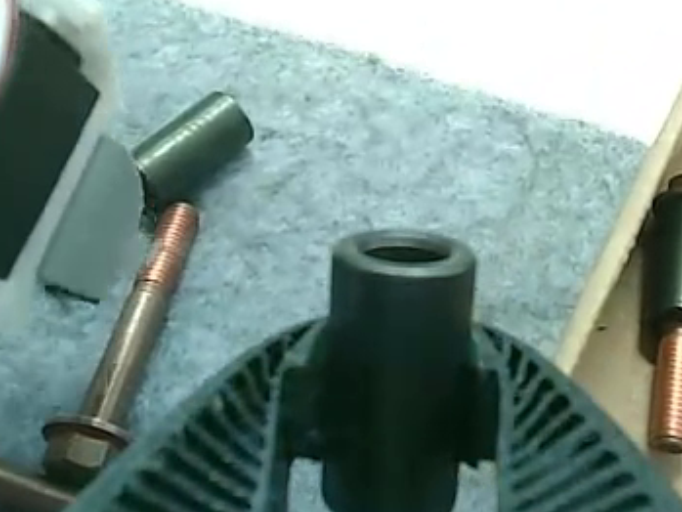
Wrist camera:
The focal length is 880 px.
Input: Need the farther of the point at <264, 20> and the point at <231, 423> from the camera.
Output: the point at <264, 20>
Input: Which is at a greater distance from the camera, the upright black sleeve at <403, 296> or the point at <335, 231>?
Output: the point at <335, 231>
Input: The point at <229, 81> is how far from the camera? I need it in cm.
Output: roughly 27 centimetres
Input: Judging by depth only, is the point at <387, 335> nearer to the viewer than the point at <567, 511>?
Output: no
Input: From this vantage point, how far off is the point at <436, 282>? I need it in cm.
Output: roughly 11 centimetres
Input: What's the distance between the point at <335, 231> and the upright black sleeve at <403, 296>? I need it in cm.
Output: roughly 13 centimetres
